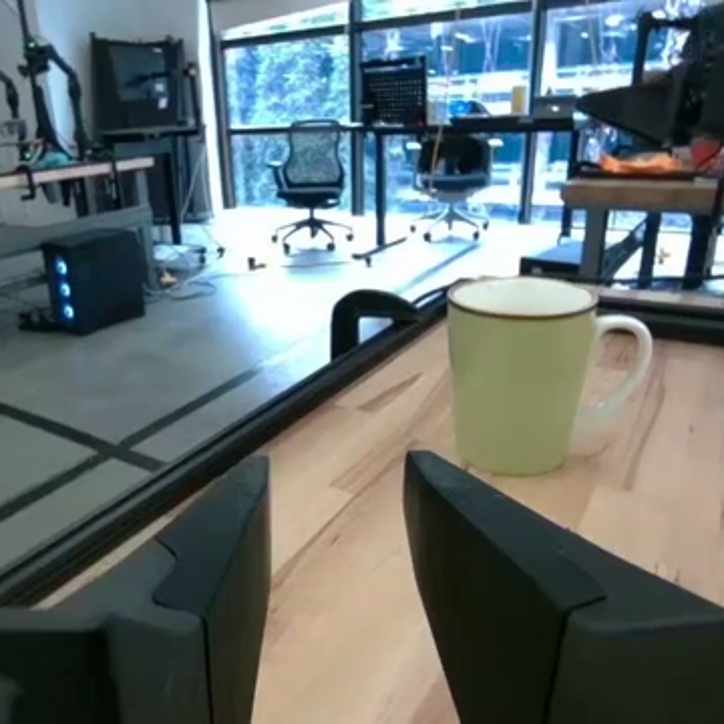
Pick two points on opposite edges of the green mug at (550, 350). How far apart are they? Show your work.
Physical size ~ 12.8 cm
Edge pixels: (550, 280), (550, 469)
Size in pixels = 469 - 280 = 189 px
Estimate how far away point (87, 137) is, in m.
3.618
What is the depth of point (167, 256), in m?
4.520
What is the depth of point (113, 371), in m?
2.949
